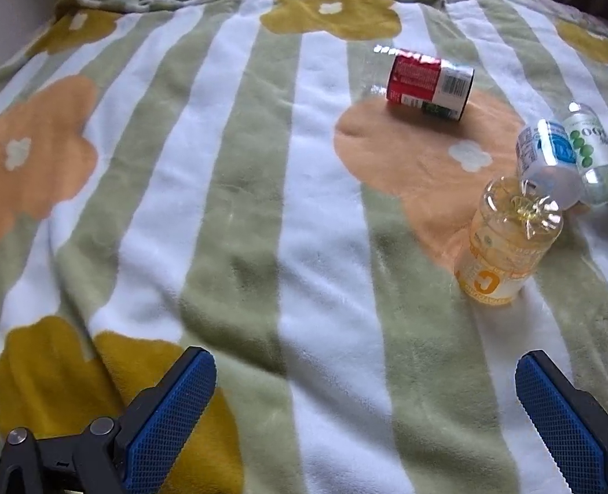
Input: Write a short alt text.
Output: A robot gripper reaches over a striped, flowery blanket with several plastic bottles lying on it.
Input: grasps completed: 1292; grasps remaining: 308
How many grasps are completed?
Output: 1292 grasps are completed.
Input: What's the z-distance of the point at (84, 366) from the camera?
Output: I'd estimate 207 mm.
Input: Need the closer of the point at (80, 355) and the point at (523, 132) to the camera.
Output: That would be the point at (80, 355).
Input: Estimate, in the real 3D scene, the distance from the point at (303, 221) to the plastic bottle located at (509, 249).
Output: My estimate is 158 mm.
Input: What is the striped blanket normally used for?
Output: It is normally used to keep someone warm, such as on a bed.
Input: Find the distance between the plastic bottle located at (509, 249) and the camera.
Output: It's 197 mm away.
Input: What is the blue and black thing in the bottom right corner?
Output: It is one of the gripper's fingers, with a blue textured pad.
